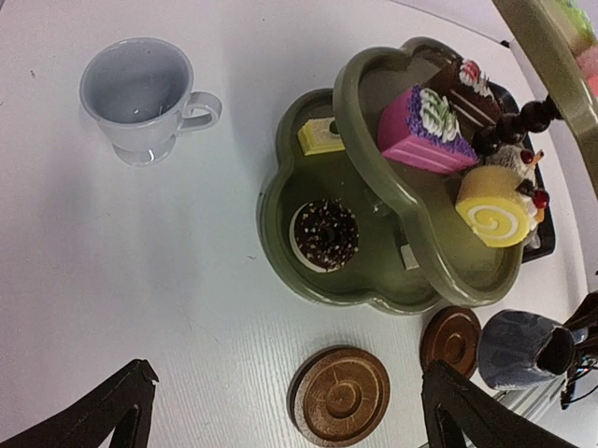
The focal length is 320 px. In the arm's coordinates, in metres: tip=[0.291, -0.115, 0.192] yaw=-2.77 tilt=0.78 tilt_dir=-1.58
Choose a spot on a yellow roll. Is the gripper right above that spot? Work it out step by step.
Yellow roll: pixel (491, 205)
Spot straight below the gripper: (215, 333)
Offset right in the picture ≈ 0.153 m
Offset up in the picture ≈ 0.085 m
Picture right, in the arm's axes = (cos(yaw), sin(yaw)) = (cos(-2.77), sin(-2.77)) = (-0.932, -0.363)
Picture up, in the arm's axes = (-sin(yaw), cos(yaw)) = (0.363, -0.932)
Move = offset right · picture right + offset up · picture up = 0.153 · (-0.932, -0.363) + 0.085 · (0.363, -0.932) = (-0.112, -0.135) m
Goal = tip + move = (0.291, -0.115) + (-0.112, -0.135) = (0.179, -0.250) m
Distance to move = √((-0.112)² + (-0.135)²) = 0.175 m
Lined up (within 0.02 m)? 0.175 ≥ 0.02, so no
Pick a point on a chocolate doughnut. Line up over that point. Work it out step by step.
Chocolate doughnut: pixel (322, 231)
Spot straight below the gripper: (215, 333)
Offset right in the picture ≈ 0.088 m
Offset up in the picture ≈ 0.093 m
Picture right, in the arm's axes = (cos(yaw), sin(yaw)) = (cos(-2.77), sin(-2.77)) = (-0.932, -0.363)
Picture up, in the arm's axes = (-sin(yaw), cos(yaw)) = (0.363, -0.932)
Move = offset right · picture right + offset up · picture up = 0.088 · (-0.932, -0.363) + 0.093 · (0.363, -0.932) = (-0.048, -0.119) m
Goal = tip + move = (0.291, -0.115) + (-0.048, -0.119) = (0.243, -0.234) m
Distance to move = √((-0.048)² + (-0.119)²) = 0.128 m
Lined up before the move (within 0.02 m)? 0.128 ≥ 0.02, so no
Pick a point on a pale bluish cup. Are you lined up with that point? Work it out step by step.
Pale bluish cup: pixel (135, 86)
Spot straight below the gripper: (215, 333)
Offset right in the picture ≈ -0.093 m
Offset up in the picture ≈ 0.202 m
Picture right, in the arm's axes = (cos(yaw), sin(yaw)) = (cos(-2.77), sin(-2.77)) = (-0.932, -0.363)
Picture up, in the arm's axes = (-sin(yaw), cos(yaw)) = (0.363, -0.932)
Move = offset right · picture right + offset up · picture up = -0.093 · (-0.932, -0.363) + 0.202 · (0.363, -0.932) = (0.160, -0.155) m
Goal = tip + move = (0.291, -0.115) + (0.160, -0.155) = (0.451, -0.270) m
Distance to move = √(0.160² + (-0.155)²) = 0.223 m
Lined up (within 0.02 m)? 0.223 ≥ 0.02, so no
